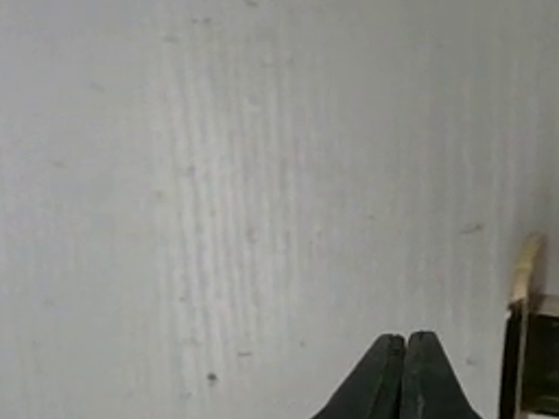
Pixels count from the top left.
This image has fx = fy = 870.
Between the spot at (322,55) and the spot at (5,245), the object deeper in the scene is the spot at (5,245).
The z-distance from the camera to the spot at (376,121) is 17.6 centimeters.
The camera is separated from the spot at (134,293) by 20.9 centimeters.
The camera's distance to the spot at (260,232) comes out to 19.3 centimeters.
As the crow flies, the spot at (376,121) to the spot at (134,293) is 7.2 centimeters.
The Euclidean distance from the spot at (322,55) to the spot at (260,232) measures 4.1 centimeters.
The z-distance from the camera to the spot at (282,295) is 19.5 centimeters.
